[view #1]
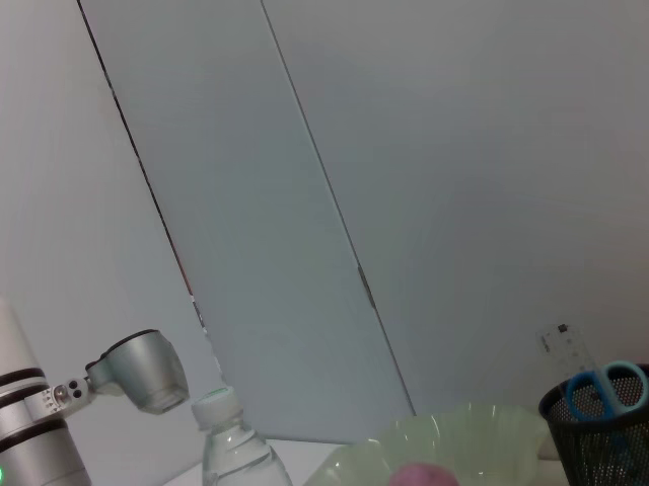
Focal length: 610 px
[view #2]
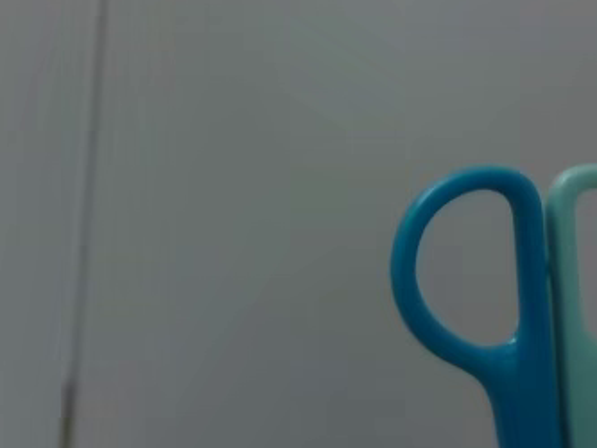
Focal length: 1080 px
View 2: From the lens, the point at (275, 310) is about 42.4 cm away.
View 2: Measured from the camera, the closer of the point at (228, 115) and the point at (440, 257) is the point at (440, 257).
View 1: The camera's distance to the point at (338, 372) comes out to 74.6 cm.
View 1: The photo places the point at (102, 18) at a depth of 91.5 cm.
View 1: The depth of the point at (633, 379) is 40.4 cm.
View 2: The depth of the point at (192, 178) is 45.5 cm.
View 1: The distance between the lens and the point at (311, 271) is 72.3 cm.
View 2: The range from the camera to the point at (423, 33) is 38.5 cm.
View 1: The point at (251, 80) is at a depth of 69.6 cm.
